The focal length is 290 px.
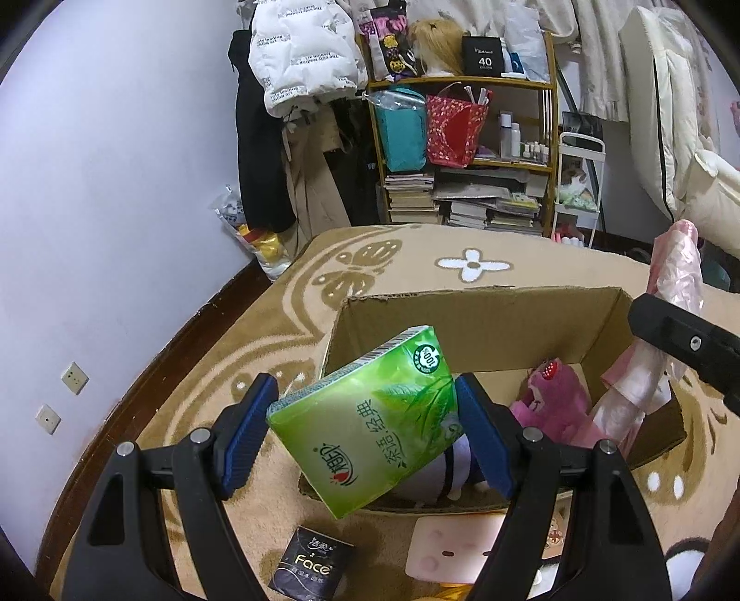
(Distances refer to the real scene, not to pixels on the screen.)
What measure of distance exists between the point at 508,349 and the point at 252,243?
106.4 cm

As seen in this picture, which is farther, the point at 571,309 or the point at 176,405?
the point at 176,405

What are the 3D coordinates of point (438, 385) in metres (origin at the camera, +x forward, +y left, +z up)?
(0.105, -0.028, -0.032)

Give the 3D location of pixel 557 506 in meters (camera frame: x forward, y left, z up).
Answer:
(0.151, -0.160, -0.171)

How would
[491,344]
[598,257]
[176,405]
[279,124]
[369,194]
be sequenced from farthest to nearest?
[369,194], [279,124], [598,257], [176,405], [491,344]

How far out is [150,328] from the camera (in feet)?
2.794

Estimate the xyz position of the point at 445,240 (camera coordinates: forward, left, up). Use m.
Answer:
(0.487, -0.142, 0.110)

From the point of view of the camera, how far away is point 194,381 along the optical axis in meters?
0.332

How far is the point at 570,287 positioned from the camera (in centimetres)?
18.4

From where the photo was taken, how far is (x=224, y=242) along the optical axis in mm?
1100

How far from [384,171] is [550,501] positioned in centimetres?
113.3

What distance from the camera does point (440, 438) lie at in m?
0.104

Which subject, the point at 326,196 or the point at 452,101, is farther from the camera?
the point at 326,196

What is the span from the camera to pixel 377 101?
81.7 centimetres

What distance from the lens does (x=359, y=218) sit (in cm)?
116.7

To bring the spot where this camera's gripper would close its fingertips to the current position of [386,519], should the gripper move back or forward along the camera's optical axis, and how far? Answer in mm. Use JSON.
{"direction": "forward", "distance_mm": 49}

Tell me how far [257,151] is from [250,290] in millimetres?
649

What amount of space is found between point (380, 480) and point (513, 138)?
1.179 meters

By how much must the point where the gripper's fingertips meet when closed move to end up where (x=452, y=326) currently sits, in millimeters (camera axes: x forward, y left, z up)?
(93, -70, 15)

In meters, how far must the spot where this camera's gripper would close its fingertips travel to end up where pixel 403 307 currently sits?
0.093

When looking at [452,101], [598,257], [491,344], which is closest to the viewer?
[491,344]

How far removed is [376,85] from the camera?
32.01 inches

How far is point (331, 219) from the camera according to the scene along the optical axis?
1126 mm

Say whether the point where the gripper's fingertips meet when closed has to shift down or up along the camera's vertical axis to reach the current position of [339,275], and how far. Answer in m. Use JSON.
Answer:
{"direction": "up", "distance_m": 0.078}

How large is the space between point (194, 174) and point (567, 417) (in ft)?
4.058

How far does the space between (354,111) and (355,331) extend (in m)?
1.137

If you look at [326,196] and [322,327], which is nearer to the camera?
[322,327]
